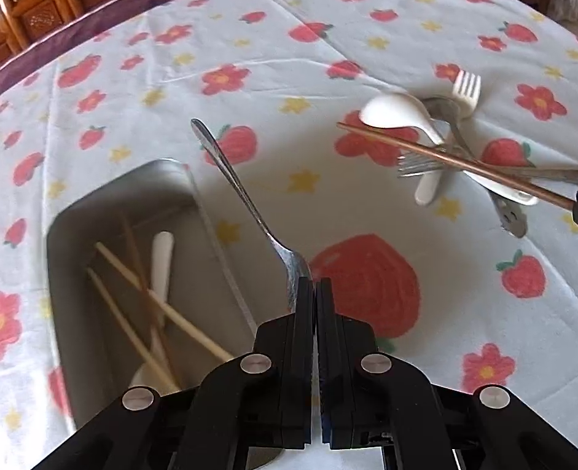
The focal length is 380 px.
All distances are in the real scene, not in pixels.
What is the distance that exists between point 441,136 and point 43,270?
0.365 meters

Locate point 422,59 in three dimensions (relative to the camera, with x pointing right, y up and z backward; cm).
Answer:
(14.1, 18.4, -35.1)

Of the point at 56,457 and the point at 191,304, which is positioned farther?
the point at 191,304

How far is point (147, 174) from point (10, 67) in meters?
1.059

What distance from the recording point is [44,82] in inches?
19.02

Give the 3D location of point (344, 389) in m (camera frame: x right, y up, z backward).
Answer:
(0.012, -0.035, -0.079)

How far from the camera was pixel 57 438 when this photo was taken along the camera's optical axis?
0.210m

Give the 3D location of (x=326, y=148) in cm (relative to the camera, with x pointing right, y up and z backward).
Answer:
(3.1, 7.1, -30.5)

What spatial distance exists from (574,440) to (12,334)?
1.404 feet

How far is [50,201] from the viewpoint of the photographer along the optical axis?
332 mm

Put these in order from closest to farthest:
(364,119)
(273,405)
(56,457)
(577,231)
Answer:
(56,457) < (273,405) < (577,231) < (364,119)

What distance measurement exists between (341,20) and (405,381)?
17.80 inches

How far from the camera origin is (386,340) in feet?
0.719

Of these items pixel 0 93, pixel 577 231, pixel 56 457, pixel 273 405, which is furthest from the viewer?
pixel 0 93

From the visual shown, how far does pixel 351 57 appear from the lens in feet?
1.202

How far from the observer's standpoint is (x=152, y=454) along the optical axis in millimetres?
62

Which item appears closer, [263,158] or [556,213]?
[556,213]

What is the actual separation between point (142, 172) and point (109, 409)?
8.48 inches

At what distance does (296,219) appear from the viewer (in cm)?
27.4

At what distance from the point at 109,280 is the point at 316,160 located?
19.1cm

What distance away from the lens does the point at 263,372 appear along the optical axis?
0.080 meters

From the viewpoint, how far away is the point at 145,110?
1.235ft

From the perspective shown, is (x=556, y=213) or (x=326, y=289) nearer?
(x=326, y=289)
